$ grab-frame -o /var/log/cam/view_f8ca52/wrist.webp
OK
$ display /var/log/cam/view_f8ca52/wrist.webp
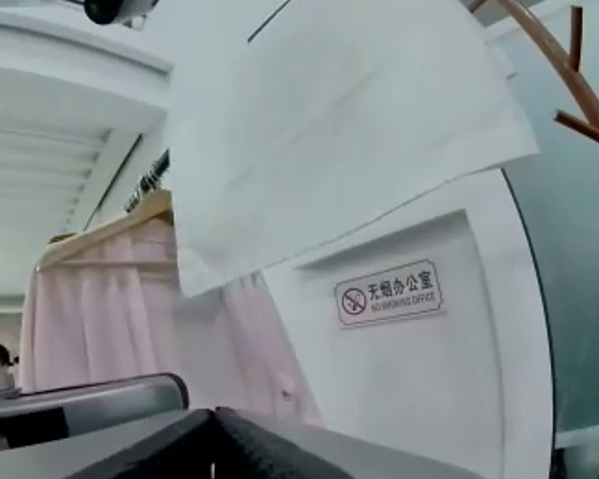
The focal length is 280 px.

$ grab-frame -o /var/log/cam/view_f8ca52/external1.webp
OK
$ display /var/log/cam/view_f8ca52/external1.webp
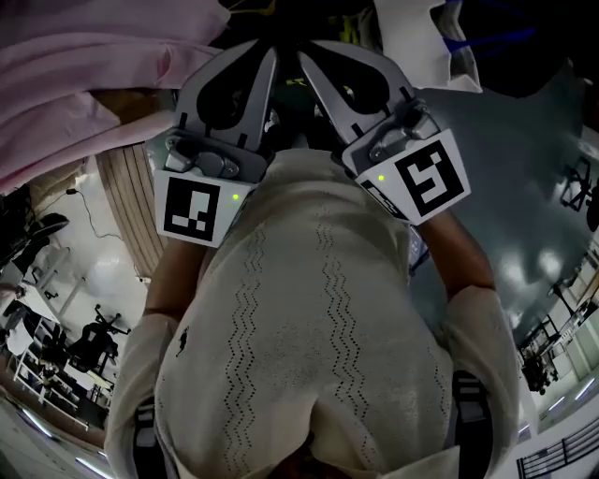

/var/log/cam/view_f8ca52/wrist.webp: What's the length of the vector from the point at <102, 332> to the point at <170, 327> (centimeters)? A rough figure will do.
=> About 11 centimeters apart.
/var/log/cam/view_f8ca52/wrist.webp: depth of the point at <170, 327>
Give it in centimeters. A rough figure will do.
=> It's about 40 centimeters away.
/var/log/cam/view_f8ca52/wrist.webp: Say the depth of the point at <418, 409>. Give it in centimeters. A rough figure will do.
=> 57 centimeters, roughly.
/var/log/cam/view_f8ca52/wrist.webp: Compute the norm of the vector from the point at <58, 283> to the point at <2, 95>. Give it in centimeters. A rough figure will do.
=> The distance is about 131 centimeters.
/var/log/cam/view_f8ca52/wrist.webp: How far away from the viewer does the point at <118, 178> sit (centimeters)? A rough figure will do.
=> Looks like 174 centimeters.
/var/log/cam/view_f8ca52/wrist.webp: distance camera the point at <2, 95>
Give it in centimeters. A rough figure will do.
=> About 75 centimeters from the camera.
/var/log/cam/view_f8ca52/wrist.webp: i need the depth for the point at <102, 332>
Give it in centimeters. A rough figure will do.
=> The point at <102, 332> sits about 31 centimeters away.
